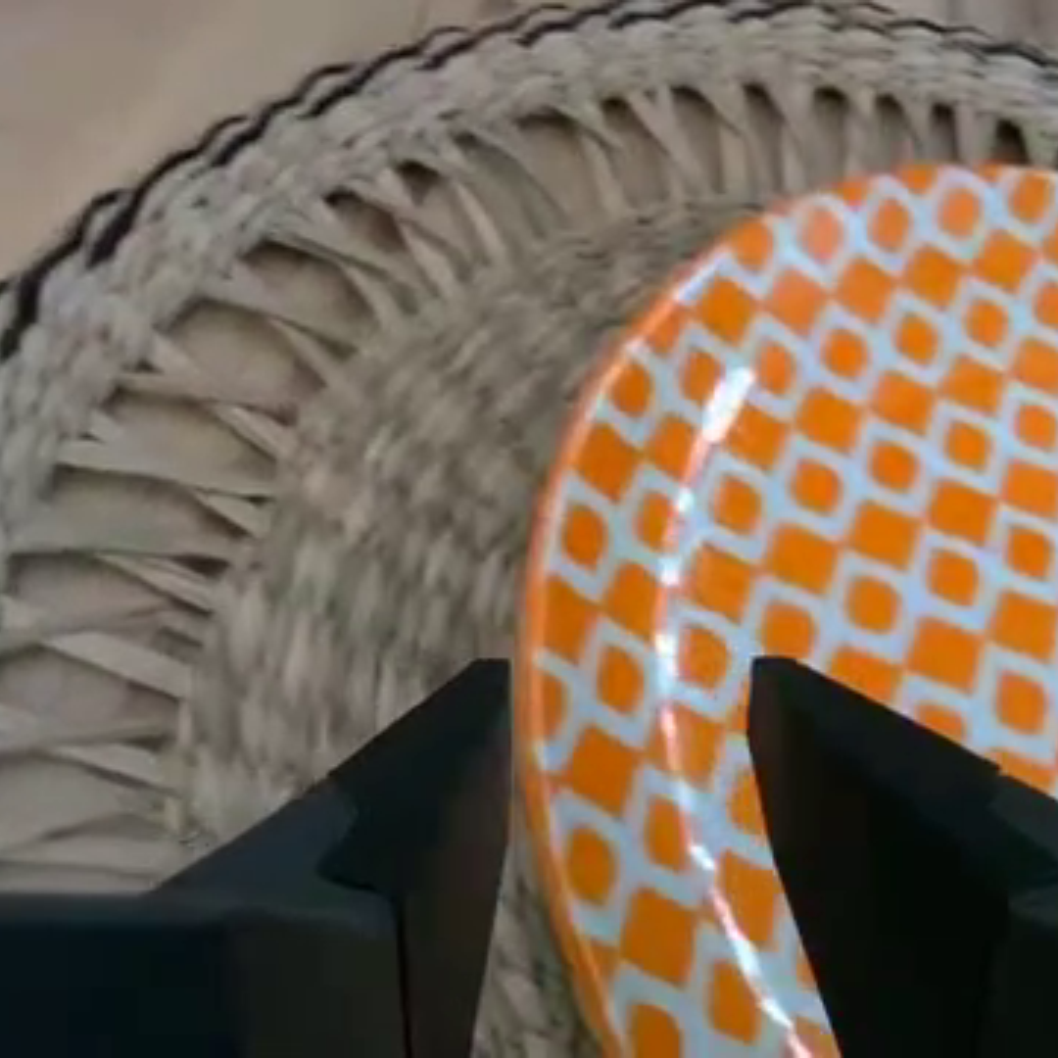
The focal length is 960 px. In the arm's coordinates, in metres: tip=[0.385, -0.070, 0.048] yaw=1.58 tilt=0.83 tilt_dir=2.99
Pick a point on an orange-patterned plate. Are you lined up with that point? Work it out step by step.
Orange-patterned plate: at (1024, 451)
Going straight down, the gripper lands at: (586, 760)
Gap right in the picture ≈ 0.088 m
Gap up in the picture ≈ 0.064 m
Picture right, in the arm's axes = (cos(yaw), sin(yaw)) = (cos(1.58), sin(1.58)) = (-0.009, 1.000)
Picture up, in the arm's axes = (-sin(yaw), cos(yaw)) = (-1.000, -0.009)
Move = gap right × picture right + gap up × picture up = 0.088 × (-0.009, 1.000) + 0.064 × (-1.000, -0.009) = (-0.065, 0.087) m
Goal = tip + move = (0.385, -0.070) + (-0.065, 0.087) = (0.320, 0.017) m
Distance to move = √((-0.065)² + 0.087²) = 0.109 m
Lined up (within 0.02 m)? 0.109 ≥ 0.02, so no
